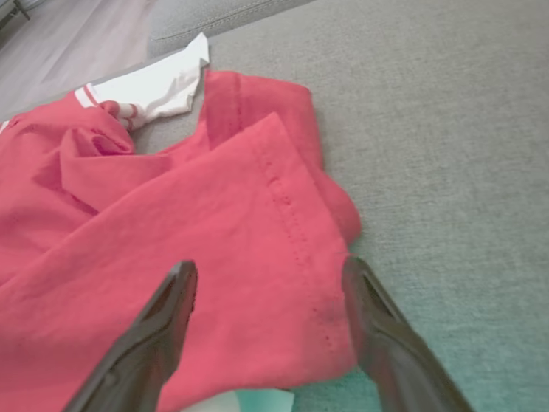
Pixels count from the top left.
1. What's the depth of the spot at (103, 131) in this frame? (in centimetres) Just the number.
21.7
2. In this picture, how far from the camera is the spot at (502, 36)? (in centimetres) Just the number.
20.4
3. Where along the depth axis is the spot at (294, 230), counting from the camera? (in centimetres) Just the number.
13.4
